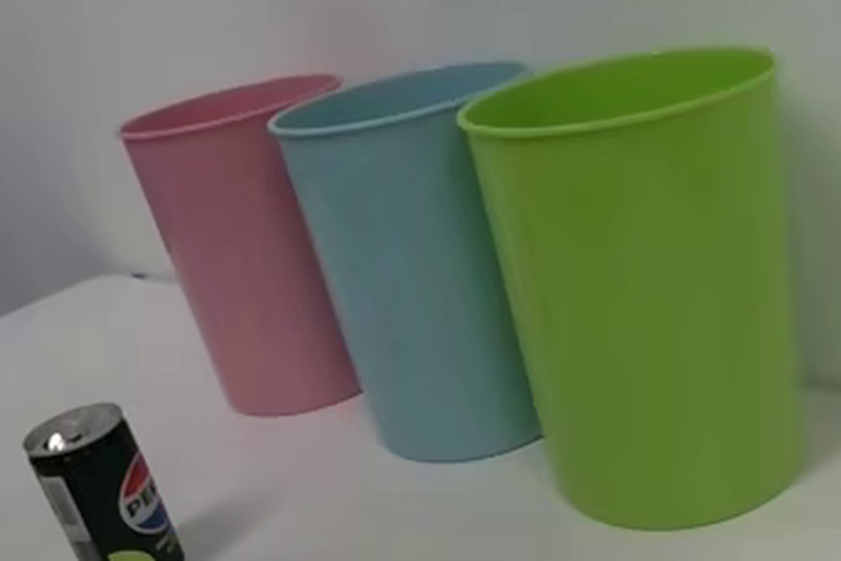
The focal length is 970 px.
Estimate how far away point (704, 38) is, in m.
0.56
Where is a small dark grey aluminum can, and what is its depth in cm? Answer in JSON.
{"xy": [104, 498], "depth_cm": 51.8}
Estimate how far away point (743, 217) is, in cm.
45.0
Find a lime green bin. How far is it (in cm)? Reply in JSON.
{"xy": [647, 279], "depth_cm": 45.0}
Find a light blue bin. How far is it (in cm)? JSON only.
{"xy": [424, 259], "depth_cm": 55.3}
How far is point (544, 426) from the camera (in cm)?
55.5
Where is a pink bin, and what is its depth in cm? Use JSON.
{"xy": [244, 239], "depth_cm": 65.9}
